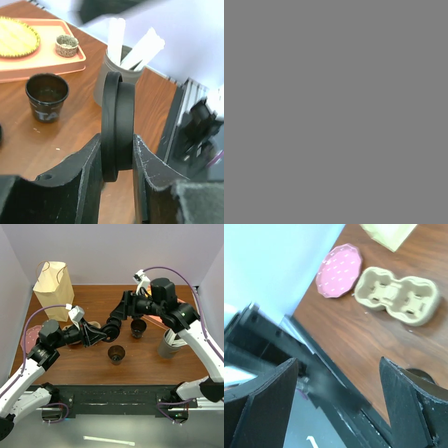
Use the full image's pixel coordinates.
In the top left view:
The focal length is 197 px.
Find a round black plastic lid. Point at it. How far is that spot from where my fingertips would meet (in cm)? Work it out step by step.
Where the fingertips would meet: pixel (118, 137), depth ≈ 14.8 cm
Round black plastic lid: pixel (115, 103), depth ≈ 13.0 cm
Forward = object depth - fingertip depth = 13.0 - 14.8 = -1.8 cm
Right of the fingertips ≈ 0.0 cm
Down from the fingertips ≈ -2.5 cm
Straight-line distance = √(forward² + right² + down²) = √((-1.8)² + 0.0² + (-2.5)²) = 3.1 cm
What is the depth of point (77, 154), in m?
0.100
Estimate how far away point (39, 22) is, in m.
0.670
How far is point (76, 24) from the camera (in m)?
0.850
